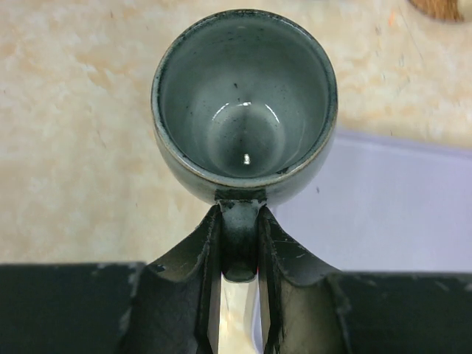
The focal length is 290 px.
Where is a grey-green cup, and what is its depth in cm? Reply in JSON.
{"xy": [245, 92], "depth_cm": 16.9}
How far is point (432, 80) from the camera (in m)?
0.28
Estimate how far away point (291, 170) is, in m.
0.12
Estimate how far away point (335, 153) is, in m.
0.27
